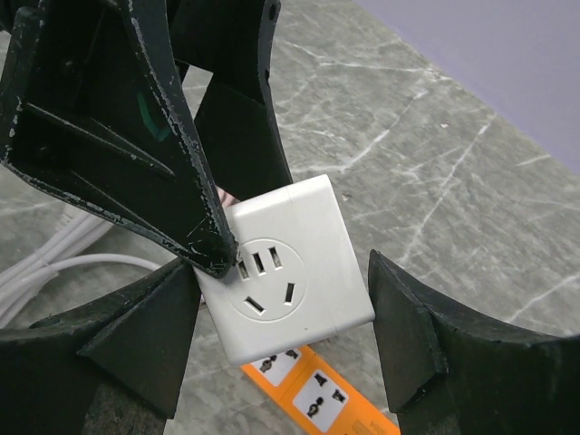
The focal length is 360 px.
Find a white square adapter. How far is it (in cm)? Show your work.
Pixel: (293, 292)
Opposite edges: (204, 296), (352, 246)
Size in the image = sqrt((352 - 204)**2 + (296 - 246)**2) = 156 px
True size ~ 5.6 cm
Depth = focal length * true size / size in the image = 360 * 5.6 / 156 = 12.9 cm
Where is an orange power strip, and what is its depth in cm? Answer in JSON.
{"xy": [296, 378], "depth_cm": 28.4}
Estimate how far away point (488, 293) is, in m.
0.38
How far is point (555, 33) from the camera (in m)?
0.42
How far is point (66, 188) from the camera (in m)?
0.12
